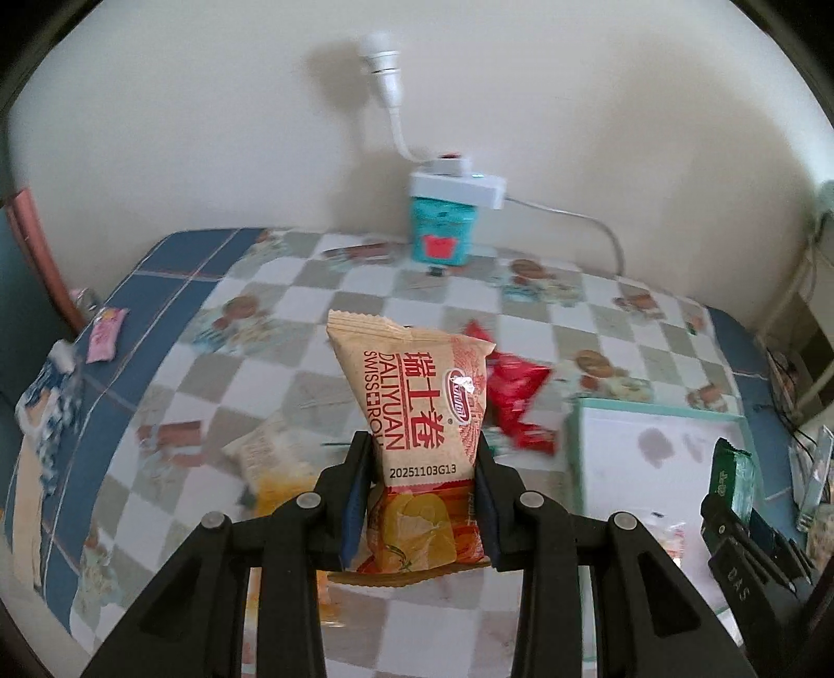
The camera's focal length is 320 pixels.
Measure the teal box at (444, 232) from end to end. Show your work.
Actual size ≈ 7.5 cm
Endpoints: (413, 228), (471, 237)
Size in the image = √((471 − 413)² + (237 − 228)²) = 59 px
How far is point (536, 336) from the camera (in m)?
0.353
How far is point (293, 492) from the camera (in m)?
0.211
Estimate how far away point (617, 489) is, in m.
0.236
